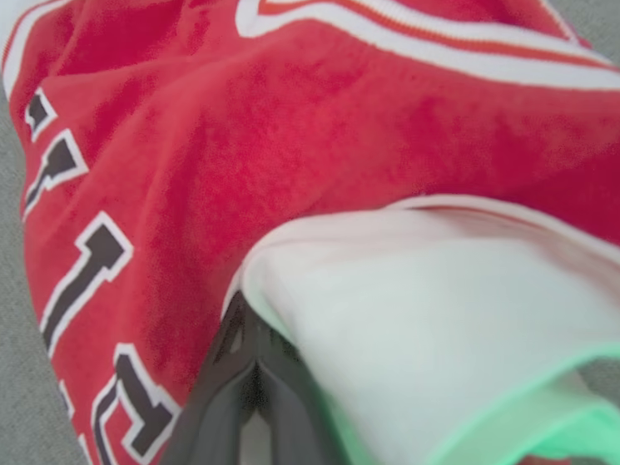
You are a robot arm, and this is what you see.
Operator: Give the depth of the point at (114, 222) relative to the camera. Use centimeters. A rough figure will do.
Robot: Its depth is about 11 centimeters.
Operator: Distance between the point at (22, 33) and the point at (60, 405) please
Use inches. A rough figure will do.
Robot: approx 6 inches
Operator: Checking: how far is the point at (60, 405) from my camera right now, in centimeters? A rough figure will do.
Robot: That's 14 centimeters.
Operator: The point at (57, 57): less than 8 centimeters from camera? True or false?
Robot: False
